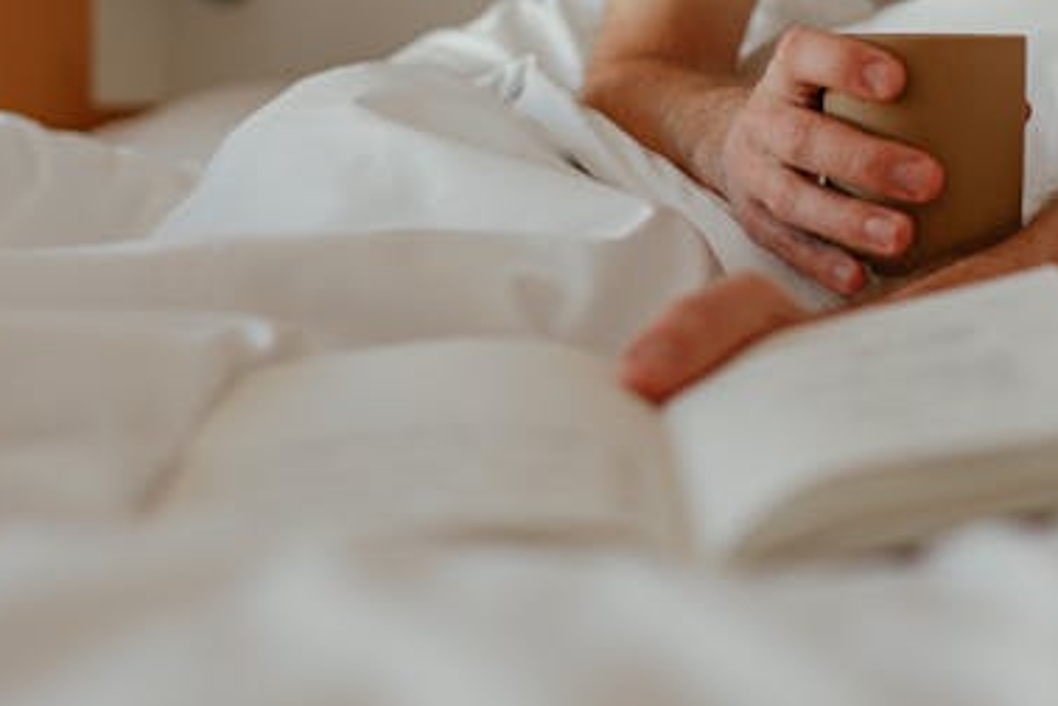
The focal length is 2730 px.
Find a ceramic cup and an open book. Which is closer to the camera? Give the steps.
Ceramic cup: pixel (955, 133), depth ≈ 100.1 cm
Open book: pixel (723, 438), depth ≈ 74.9 cm
Compare the depths: 74.9 < 100.1
Answer: open book
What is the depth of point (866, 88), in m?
1.000
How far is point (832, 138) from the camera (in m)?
1.016
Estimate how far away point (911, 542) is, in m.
0.722
